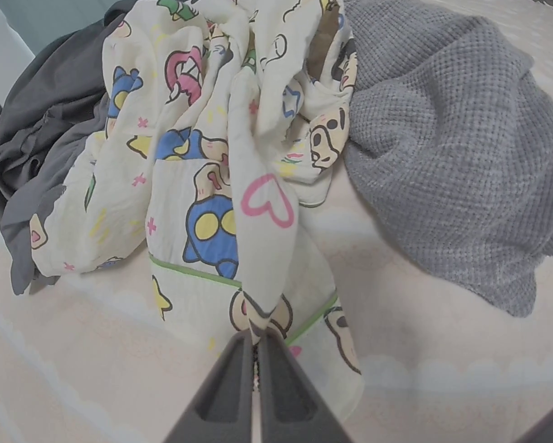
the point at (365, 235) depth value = 0.12 meters.
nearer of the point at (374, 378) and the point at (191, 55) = The point at (374, 378).
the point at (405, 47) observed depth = 0.10 meters.
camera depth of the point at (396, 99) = 0.10 meters.
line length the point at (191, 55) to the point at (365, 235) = 0.14 meters.
